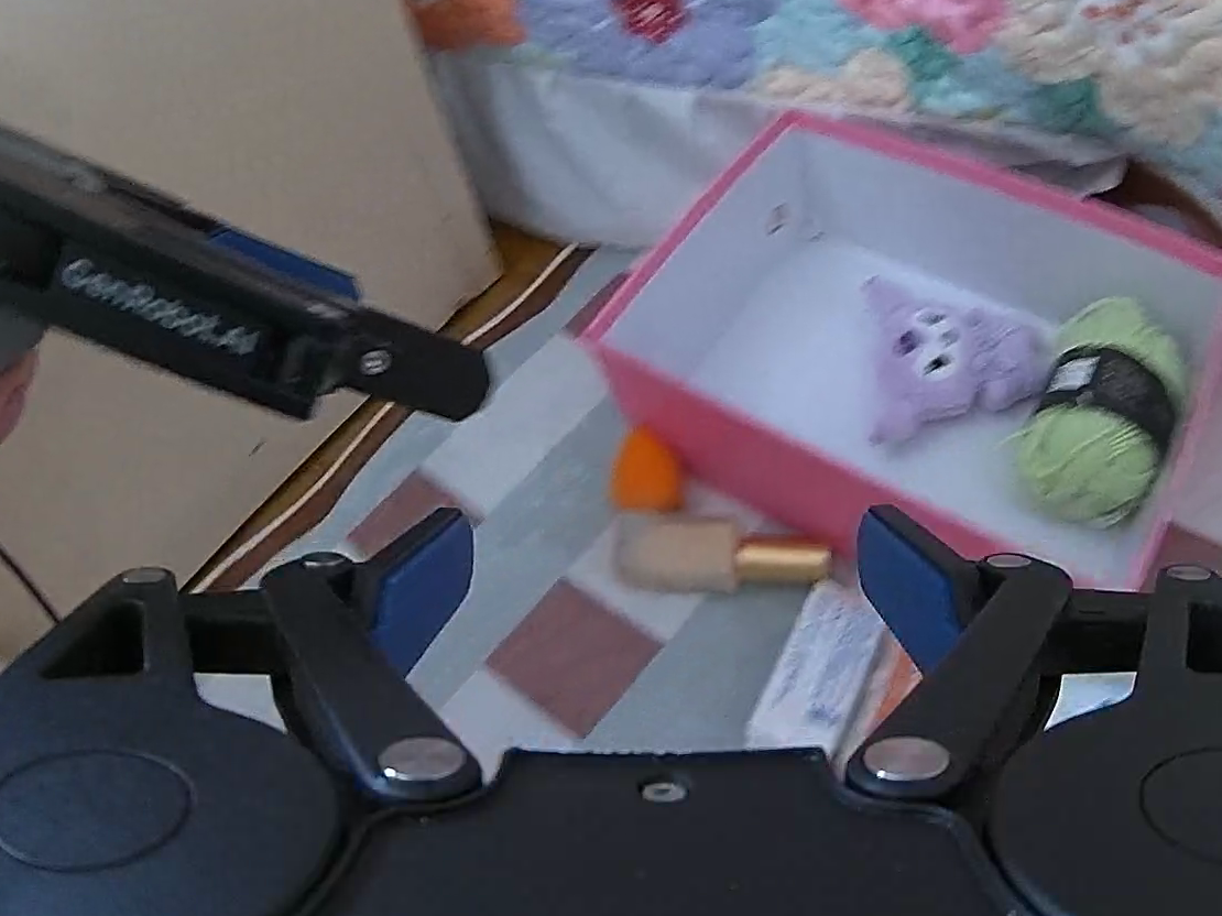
Suppose the image were accidentally flipped top-to-bottom. On which side of centre would the purple plush toy near (944,361) then be, right or left? right
Which way does the purple plush toy near (944,361) travel if it's shoved inward, toward the photo's middle, left or right? left
If the orange sponge near (644,476) shifted slightly right in the frame, would the horizontal distance between the orange sponge near (644,476) and the yarn near (1090,450) shrink? yes
Someone named the side of the orange sponge near (644,476) that the yarn near (1090,450) is on and got it wrong. Which side did they name, left or right? left
